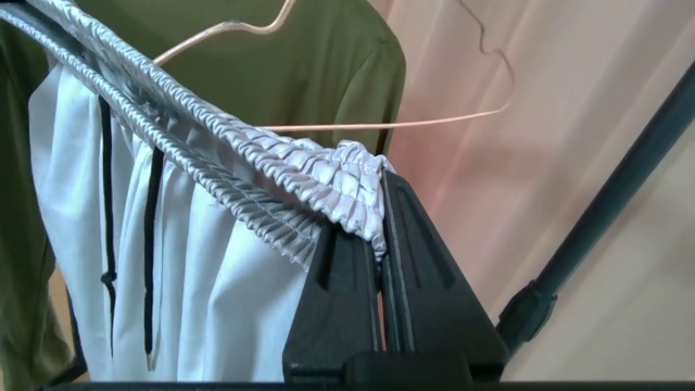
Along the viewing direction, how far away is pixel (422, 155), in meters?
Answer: 0.563 m.
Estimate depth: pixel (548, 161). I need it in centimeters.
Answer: 47.4 cm.
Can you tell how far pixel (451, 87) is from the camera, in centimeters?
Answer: 50.5 cm.
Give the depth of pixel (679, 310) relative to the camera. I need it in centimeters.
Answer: 48.1 cm.
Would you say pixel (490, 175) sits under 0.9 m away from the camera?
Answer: Yes.
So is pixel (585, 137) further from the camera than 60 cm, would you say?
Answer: No.
